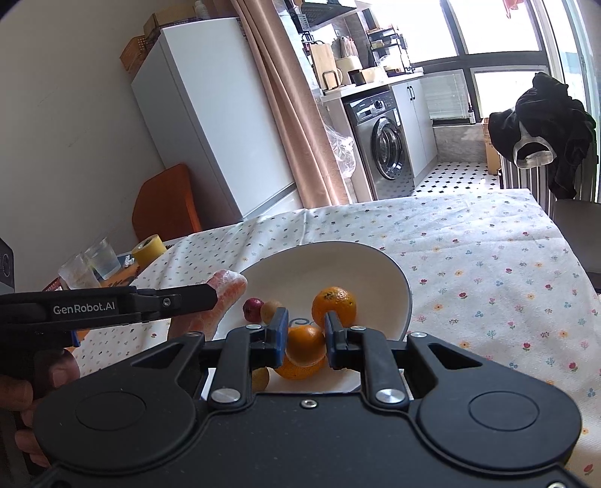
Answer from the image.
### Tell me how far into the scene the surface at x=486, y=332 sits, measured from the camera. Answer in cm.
Estimated at 18 centimetres.

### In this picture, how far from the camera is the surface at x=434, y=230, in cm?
I'd say 33 centimetres.

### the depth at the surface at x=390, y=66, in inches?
82 inches.

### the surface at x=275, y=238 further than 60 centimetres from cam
No

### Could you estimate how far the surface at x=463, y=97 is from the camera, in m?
About 2.08 metres.

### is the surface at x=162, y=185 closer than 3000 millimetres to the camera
Yes

